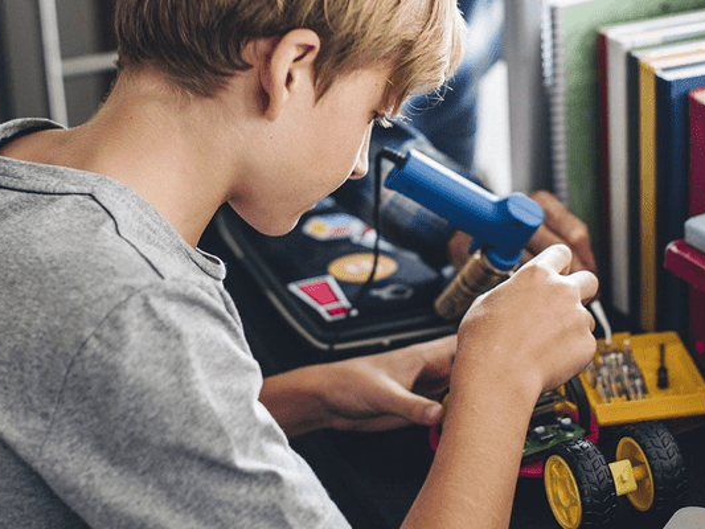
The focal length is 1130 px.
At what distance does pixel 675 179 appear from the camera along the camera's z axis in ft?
3.79

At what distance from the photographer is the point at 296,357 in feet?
4.11

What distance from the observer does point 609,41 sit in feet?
3.91

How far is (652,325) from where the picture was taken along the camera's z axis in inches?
49.6

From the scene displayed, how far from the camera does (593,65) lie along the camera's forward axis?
1.24 meters

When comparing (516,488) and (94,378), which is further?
(516,488)

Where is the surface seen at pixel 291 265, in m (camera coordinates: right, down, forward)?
(-0.07, 0.00, 1.37)

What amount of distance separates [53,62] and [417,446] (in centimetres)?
147

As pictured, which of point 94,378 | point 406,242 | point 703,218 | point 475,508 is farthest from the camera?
point 406,242

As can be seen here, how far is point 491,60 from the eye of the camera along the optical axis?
177 centimetres

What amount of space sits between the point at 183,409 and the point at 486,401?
276mm

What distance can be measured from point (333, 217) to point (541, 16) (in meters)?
0.40

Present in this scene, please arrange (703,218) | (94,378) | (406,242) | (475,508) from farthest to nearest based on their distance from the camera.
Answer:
(406,242), (703,218), (475,508), (94,378)

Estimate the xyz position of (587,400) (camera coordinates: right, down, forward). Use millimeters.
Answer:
(214, 123, 1019)

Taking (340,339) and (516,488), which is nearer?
(516,488)

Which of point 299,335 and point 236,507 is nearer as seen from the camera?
point 236,507

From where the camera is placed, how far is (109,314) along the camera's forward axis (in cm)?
70

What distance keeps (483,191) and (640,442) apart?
1.02 ft

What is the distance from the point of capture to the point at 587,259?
1.28m

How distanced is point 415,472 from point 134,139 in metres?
0.41

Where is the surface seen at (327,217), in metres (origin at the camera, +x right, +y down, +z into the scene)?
(-0.03, -0.06, 1.50)

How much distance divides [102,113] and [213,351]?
0.79 feet

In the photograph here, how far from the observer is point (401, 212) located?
135 cm
